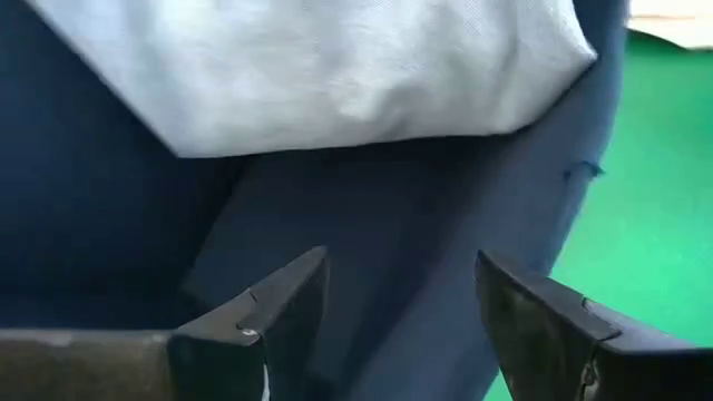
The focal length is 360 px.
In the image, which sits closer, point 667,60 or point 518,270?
point 518,270

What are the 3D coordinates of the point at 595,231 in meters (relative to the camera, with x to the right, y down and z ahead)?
(0.225, 0.025, 0.341)

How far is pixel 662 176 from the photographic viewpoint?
341 millimetres

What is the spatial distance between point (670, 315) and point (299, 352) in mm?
369

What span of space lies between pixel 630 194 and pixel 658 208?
1.03 inches

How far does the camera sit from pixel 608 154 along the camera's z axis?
14.16 inches

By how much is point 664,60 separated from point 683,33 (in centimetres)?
2.6

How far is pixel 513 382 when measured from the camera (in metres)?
0.08

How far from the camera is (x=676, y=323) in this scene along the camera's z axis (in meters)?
0.30

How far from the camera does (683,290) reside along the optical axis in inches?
12.19

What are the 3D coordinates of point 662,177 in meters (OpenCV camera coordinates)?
(0.289, -0.026, 0.340)

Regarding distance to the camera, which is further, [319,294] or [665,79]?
[665,79]

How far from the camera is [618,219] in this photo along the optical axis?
1.109ft

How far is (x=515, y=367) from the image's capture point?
0.259 ft

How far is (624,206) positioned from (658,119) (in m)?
0.10

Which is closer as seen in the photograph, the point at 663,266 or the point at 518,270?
the point at 518,270

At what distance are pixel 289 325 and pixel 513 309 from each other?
0.05m

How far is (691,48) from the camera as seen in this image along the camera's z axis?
37.0 centimetres

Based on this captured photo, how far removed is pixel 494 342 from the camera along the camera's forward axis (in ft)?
0.29

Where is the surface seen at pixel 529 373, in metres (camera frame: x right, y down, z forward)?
(0.035, 0.035, 0.073)
